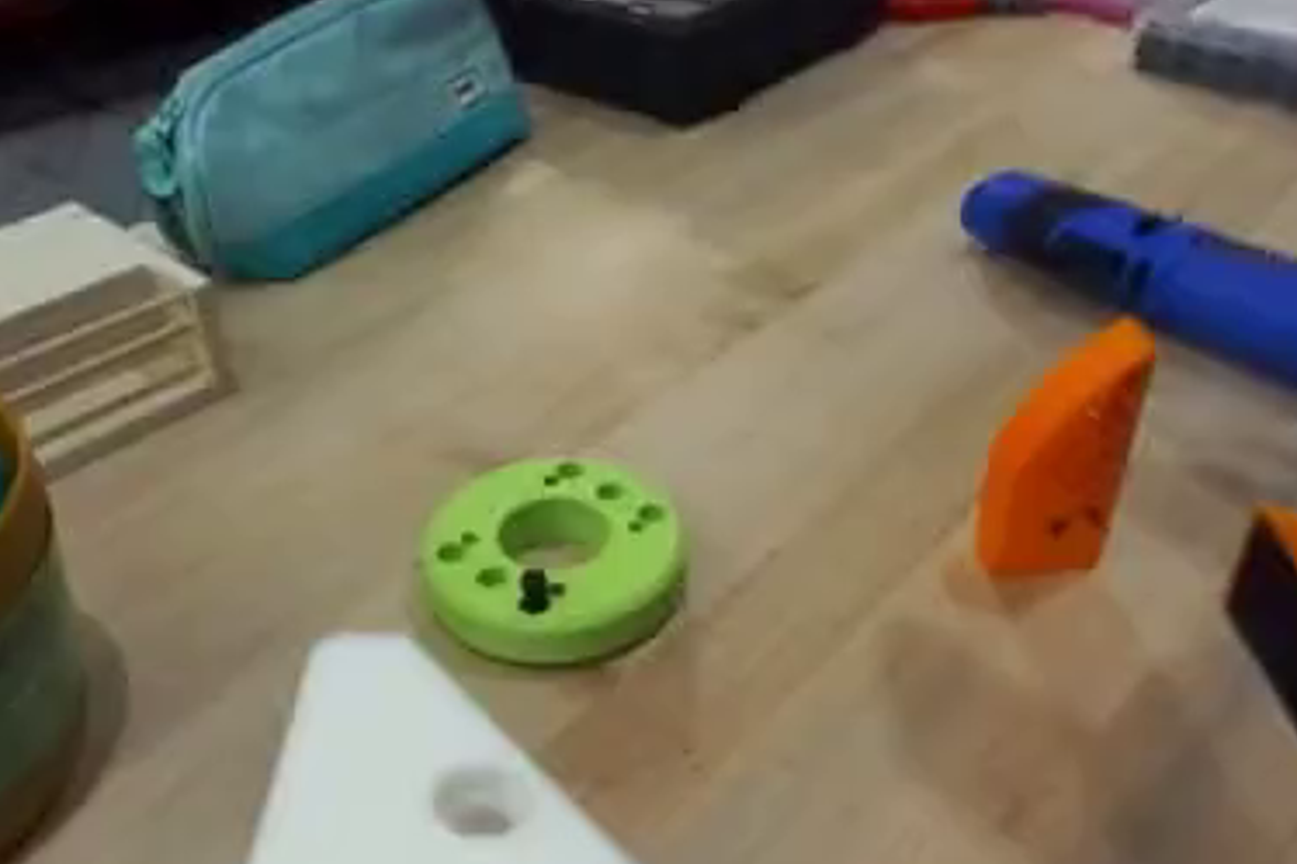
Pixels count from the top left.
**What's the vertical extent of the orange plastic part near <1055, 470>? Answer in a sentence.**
It stands 82mm high.

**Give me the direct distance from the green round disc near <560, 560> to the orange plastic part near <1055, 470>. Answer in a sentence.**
I get 168mm.

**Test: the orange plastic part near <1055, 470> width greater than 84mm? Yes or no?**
no

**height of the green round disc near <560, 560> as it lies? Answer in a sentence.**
It's 25mm tall.

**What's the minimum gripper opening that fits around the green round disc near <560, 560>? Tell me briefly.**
Looks like 86mm.

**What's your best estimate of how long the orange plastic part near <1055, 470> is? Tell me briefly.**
Estimated 85mm.

